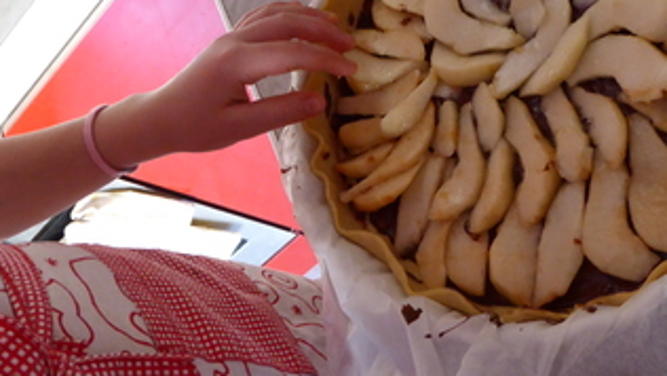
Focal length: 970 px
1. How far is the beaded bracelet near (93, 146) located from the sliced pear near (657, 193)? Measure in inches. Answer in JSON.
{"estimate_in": 16.1}
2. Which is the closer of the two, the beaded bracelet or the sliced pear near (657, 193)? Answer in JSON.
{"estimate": "sliced pear"}
